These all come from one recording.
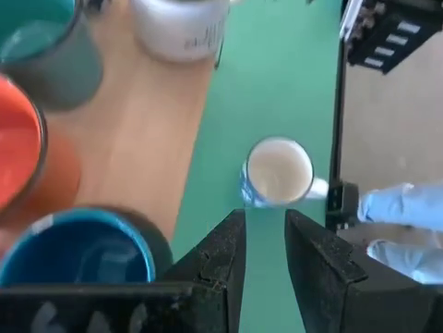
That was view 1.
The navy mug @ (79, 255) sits 24.8 centimeters from the camera.
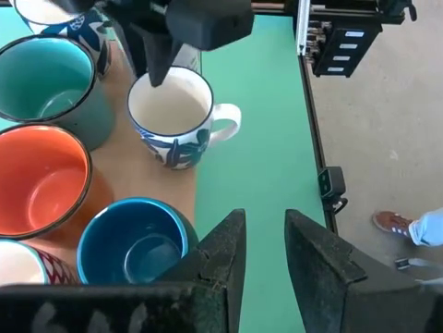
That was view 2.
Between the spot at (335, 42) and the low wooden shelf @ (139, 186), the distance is 64.3 centimeters.
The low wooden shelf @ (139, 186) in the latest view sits 37.2 centimeters from the camera.
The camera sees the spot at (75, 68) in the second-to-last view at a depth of 25.8 centimeters.
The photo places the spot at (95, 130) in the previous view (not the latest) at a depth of 30.3 centimeters.
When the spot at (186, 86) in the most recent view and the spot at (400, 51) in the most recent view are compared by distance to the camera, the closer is the spot at (186, 86) in the most recent view.
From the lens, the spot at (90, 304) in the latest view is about 3.6 centimeters away.
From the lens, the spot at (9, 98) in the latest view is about 33.7 centimeters away.
